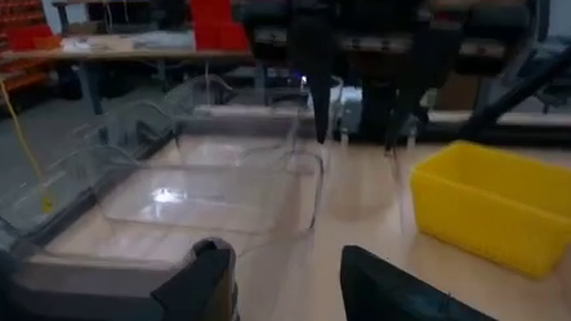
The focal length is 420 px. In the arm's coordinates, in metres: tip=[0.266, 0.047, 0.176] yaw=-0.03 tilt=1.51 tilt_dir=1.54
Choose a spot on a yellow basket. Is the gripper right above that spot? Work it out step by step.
Yellow basket: pixel (503, 204)
Going straight down, the gripper lands: below the image
Error right in the image ~ 0.206 m
Error up in the image ~ 0.244 m
Image right, in the arm's axes = (cos(yaw), sin(yaw)) = (cos(-0.03), sin(-0.03)) = (1.000, -0.030)
Image up, in the arm's axes = (-sin(yaw), cos(yaw)) = (0.030, 1.000)
Move = error right * image right + error up * image up = 0.206 * (1.000, -0.030) + 0.244 * (0.030, 1.000) = (0.213, 0.238) m
New position = tip + move = (0.266, 0.047) + (0.213, 0.238) = (0.479, 0.285) m
Distance to move = sqrt(0.213**2 + 0.238**2) = 0.319 m
Lined up (within 0.02 m)? 0.319 >= 0.02, so no
